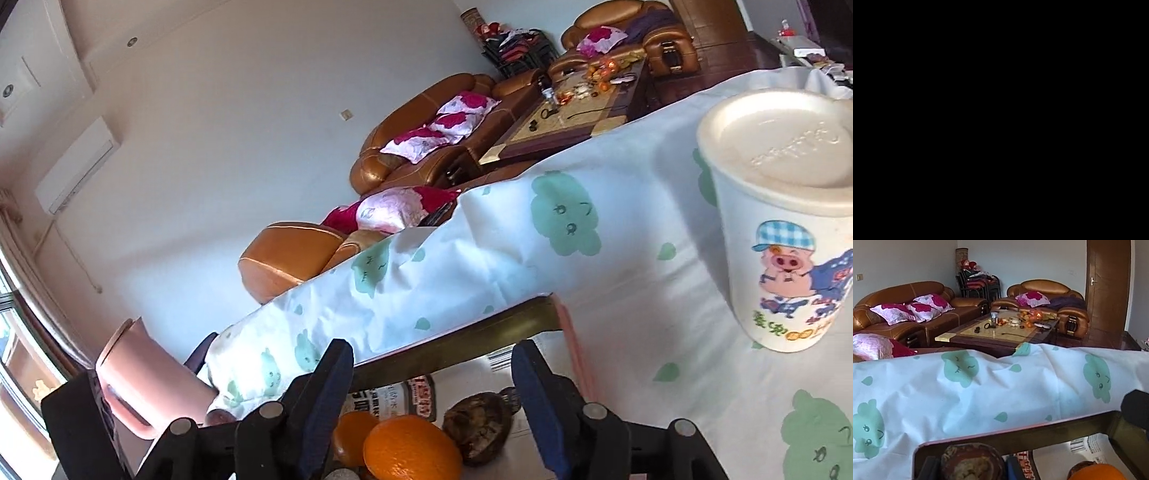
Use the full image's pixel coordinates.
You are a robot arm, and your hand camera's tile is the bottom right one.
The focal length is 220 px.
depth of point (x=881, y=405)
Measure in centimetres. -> About 20 cm
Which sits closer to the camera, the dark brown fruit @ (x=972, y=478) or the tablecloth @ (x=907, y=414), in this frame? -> The dark brown fruit
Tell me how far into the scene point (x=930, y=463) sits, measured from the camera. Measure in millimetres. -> About 96 mm
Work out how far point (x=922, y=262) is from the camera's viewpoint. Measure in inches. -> About 128 in
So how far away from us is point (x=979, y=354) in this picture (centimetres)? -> About 27 cm
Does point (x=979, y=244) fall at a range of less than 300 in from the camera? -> Yep
